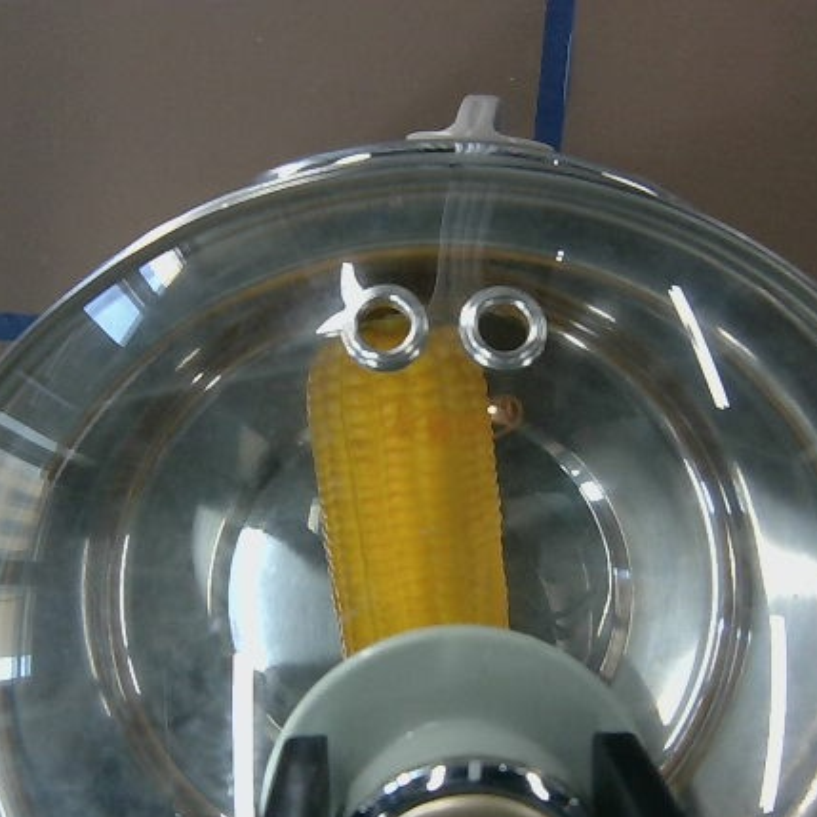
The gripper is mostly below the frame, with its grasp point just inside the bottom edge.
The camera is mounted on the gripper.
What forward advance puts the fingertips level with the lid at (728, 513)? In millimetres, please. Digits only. 95
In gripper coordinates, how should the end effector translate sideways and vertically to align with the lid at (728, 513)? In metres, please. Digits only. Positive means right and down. (0.084, -0.034)
